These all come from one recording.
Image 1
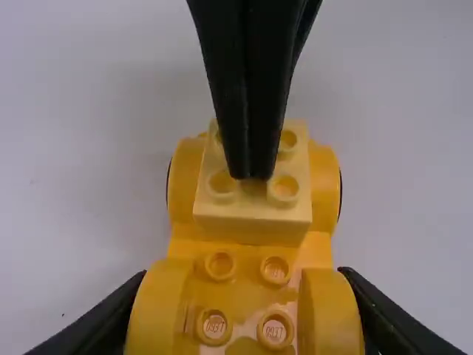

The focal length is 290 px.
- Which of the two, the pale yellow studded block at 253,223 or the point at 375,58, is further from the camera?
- Probably the point at 375,58.
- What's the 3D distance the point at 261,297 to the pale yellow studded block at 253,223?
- About 2 cm.
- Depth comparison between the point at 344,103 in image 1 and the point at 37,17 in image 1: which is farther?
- Probably the point at 37,17 in image 1.
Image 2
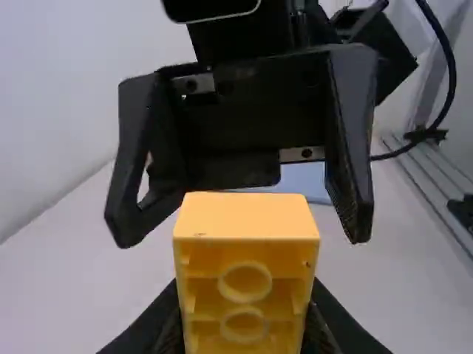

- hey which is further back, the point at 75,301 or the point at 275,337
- Looks like the point at 75,301.
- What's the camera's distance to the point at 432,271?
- Looks like 41 cm.
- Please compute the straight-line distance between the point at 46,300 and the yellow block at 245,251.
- 38 cm or so.
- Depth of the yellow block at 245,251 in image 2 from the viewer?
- I'd say 7 cm.
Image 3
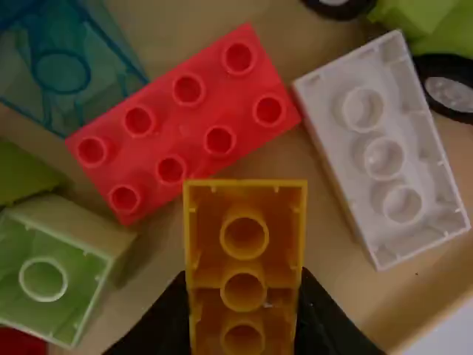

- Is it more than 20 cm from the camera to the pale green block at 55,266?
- no
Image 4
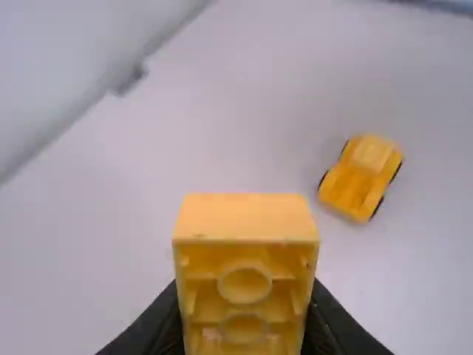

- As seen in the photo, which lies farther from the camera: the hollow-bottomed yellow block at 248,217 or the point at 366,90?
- The point at 366,90, I'd say.
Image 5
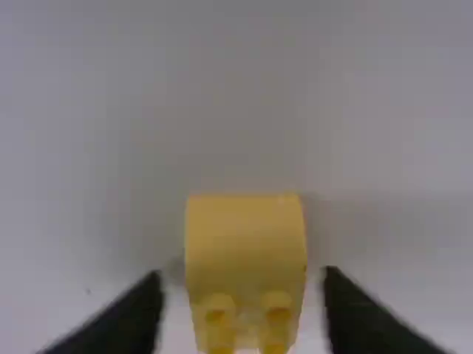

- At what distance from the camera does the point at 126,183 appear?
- Looks like 8 cm.
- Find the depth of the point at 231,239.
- Somewhere near 7 cm.
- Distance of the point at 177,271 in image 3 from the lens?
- 10 cm, roughly.
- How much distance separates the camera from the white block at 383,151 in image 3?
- Looks like 8 cm.
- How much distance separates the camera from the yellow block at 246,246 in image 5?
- It's about 7 cm away.
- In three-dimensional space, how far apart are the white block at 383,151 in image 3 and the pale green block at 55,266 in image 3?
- The distance is about 10 cm.
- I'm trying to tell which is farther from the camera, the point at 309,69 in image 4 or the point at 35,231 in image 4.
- Probably the point at 309,69 in image 4.
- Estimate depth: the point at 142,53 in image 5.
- Estimated at 7 cm.
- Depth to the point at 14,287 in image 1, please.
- About 10 cm from the camera.
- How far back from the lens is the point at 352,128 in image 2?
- The depth is 10 cm.
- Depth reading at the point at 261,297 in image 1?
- 8 cm from the camera.
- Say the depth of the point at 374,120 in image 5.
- It's about 8 cm away.
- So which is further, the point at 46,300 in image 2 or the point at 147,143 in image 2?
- The point at 46,300 in image 2, I'd say.
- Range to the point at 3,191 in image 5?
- Roughly 8 cm from the viewpoint.
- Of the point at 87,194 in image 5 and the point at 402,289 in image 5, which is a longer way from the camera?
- The point at 402,289 in image 5 is further away.
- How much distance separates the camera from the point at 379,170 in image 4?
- It's roughly 28 cm from the lens.
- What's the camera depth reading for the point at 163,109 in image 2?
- 14 cm from the camera.
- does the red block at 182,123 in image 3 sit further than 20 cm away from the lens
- no
